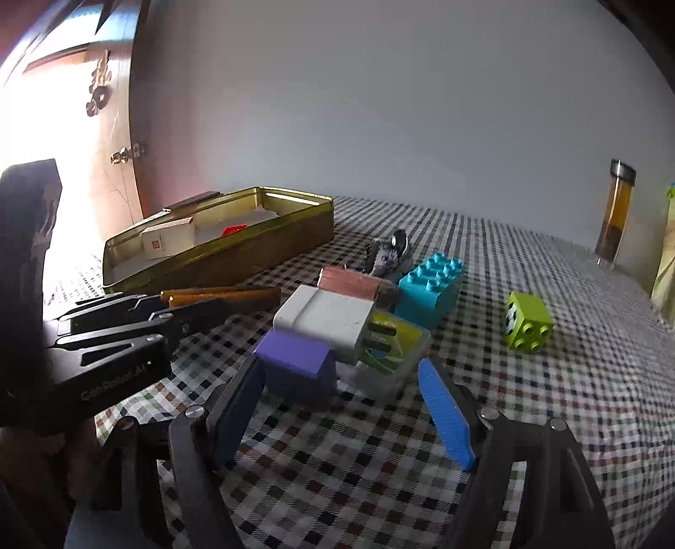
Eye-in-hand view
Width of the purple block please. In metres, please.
0.04
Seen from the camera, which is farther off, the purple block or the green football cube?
green football cube
